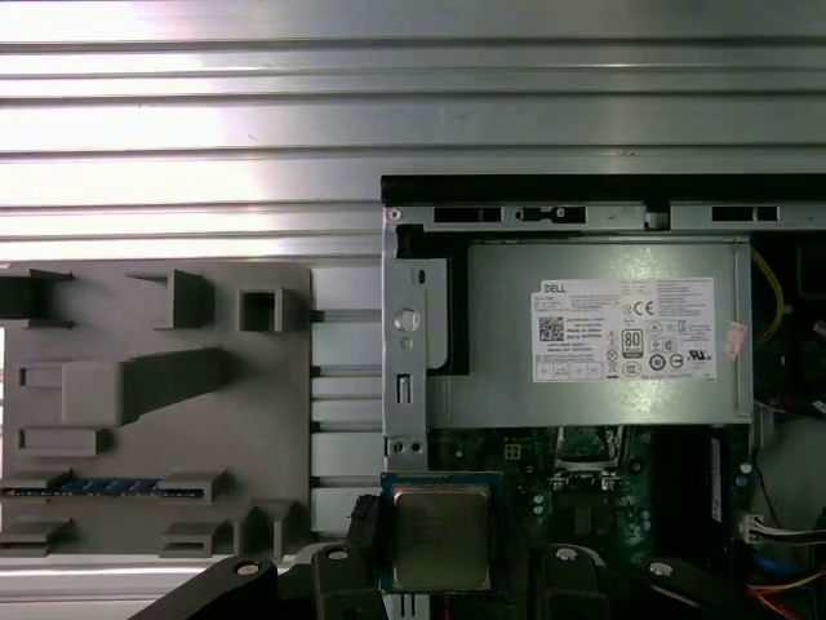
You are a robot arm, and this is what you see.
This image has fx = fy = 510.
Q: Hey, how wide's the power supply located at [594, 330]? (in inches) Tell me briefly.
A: Just about 3 inches.
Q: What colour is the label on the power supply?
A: White
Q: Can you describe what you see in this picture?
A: A gripper is holding a computer processor chip above an open desktop computer case, with a grey fixture holding a blue-edged part off to the left.
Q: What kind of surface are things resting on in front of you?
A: A grooved, silvery metal surface
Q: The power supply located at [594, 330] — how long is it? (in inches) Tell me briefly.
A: Around 4 inches long.
